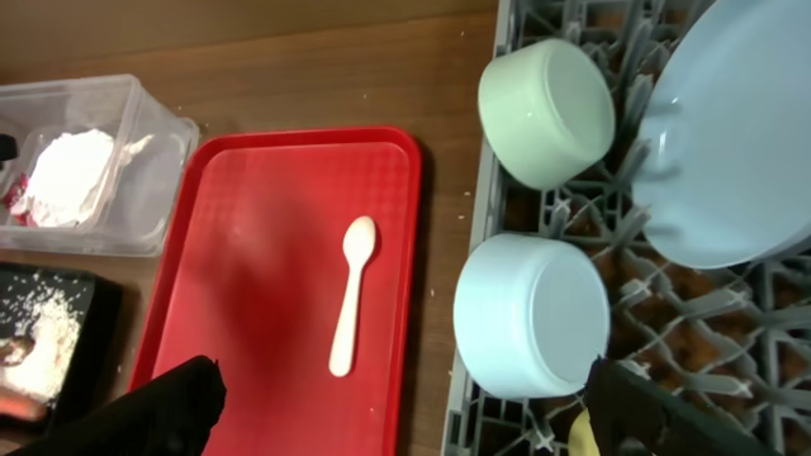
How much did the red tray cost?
The photo can't show what the red tray cost.
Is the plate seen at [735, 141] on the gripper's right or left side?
Right, that's it.
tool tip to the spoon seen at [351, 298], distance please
Looks like 31.4 centimeters.
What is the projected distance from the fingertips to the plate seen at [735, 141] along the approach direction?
20.3 centimeters in the pointing direction.
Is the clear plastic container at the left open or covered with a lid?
Open
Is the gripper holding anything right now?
No, nothing visible
